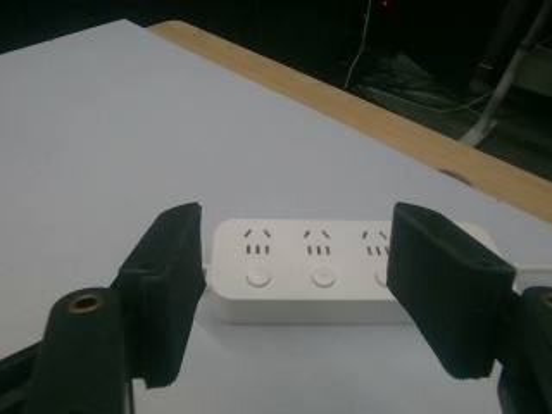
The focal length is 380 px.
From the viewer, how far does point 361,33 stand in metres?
1.914

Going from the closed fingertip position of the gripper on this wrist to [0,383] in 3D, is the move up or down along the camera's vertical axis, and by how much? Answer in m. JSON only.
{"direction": "down", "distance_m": 0.021}

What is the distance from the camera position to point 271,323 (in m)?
0.250

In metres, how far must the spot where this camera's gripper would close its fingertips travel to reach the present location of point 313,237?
0.154

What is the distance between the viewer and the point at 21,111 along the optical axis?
0.394 metres

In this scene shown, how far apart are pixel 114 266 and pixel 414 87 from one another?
191.2cm

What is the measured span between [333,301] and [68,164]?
274mm

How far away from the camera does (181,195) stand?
1.072 ft

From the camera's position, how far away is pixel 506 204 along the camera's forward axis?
13.89 inches

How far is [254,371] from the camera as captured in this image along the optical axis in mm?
228

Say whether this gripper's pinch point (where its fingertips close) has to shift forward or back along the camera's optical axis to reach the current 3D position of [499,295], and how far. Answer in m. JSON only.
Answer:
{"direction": "back", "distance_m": 0.040}

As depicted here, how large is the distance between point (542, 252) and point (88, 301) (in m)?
0.355

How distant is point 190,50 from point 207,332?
1.458ft

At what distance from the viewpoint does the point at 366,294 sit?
0.236 meters

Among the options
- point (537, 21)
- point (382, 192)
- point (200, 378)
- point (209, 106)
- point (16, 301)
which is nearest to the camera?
point (200, 378)

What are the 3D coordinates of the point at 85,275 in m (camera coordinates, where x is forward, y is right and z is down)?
(0.262, -0.137, 0.049)

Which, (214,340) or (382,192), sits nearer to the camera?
(214,340)

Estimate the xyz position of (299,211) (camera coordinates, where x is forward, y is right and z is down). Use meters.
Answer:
(0.326, 0.020, 0.004)

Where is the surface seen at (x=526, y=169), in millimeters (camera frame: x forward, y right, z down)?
(1454, 939, -139)

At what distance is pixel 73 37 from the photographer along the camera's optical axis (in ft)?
1.760

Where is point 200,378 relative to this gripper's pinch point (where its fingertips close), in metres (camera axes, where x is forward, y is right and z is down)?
(0.109, -0.047, 0.096)

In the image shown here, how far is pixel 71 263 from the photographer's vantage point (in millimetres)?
267

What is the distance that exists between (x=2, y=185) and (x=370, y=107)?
0.410m

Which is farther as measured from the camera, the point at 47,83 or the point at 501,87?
the point at 501,87

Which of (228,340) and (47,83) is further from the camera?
(47,83)

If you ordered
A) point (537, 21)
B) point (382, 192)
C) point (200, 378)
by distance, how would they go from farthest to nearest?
point (537, 21) → point (382, 192) → point (200, 378)

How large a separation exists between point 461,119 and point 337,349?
1.725 metres
